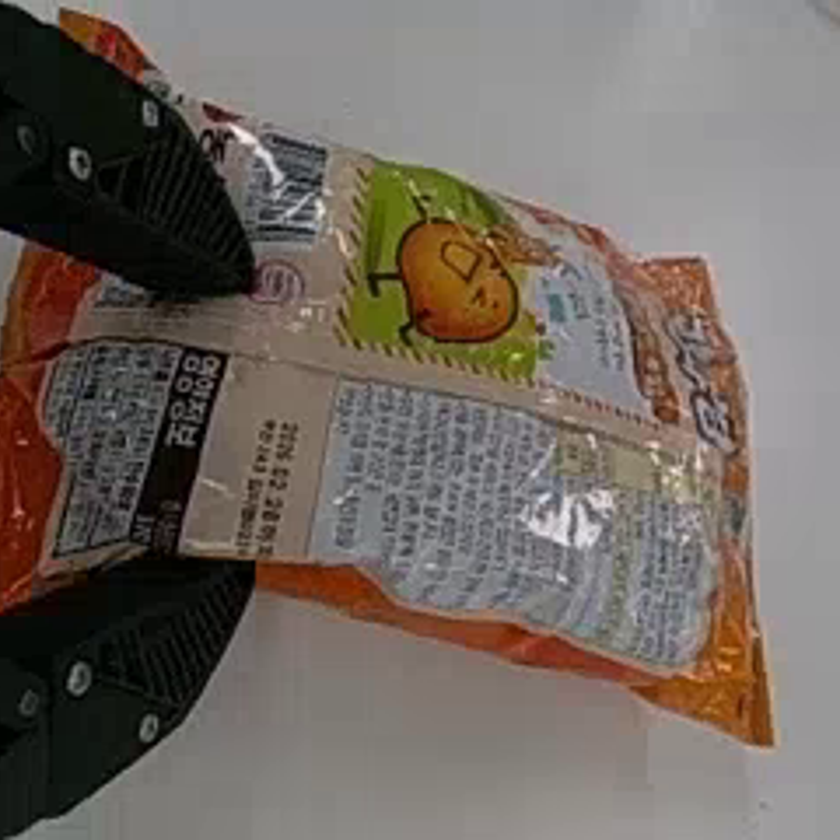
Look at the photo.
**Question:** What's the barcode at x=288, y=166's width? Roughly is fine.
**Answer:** 2 cm

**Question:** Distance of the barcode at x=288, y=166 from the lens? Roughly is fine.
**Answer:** 19 cm

